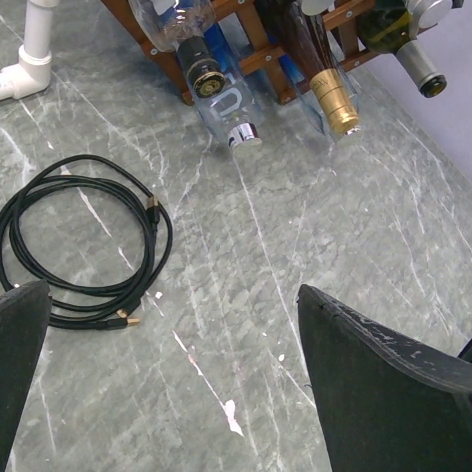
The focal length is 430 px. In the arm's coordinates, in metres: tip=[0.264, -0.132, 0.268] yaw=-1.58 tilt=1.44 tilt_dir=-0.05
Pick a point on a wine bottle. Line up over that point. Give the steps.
Wine bottle: pixel (298, 30)
Going straight down, the gripper lands at: (81, 415)
Offset right in the image: about 0.157 m
Offset up in the image: about 0.372 m
Image right, in the arm's axes = (cos(yaw), sin(yaw)) = (cos(-1.58), sin(-1.58)) = (-0.009, -1.000)
Image up, in the arm's axes = (-sin(yaw), cos(yaw)) = (1.000, -0.009)
Move = offset right * image right + offset up * image up = 0.157 * (-0.009, -1.000) + 0.372 * (1.000, -0.009) = (0.371, -0.160) m
Goal = tip + move = (0.264, -0.132) + (0.371, -0.160) = (0.635, -0.292) m
Distance to move = sqrt(0.371^2 + (-0.160)^2) = 0.404 m
Already lined up (within 0.02 m)? 0.404 >= 0.02, so no
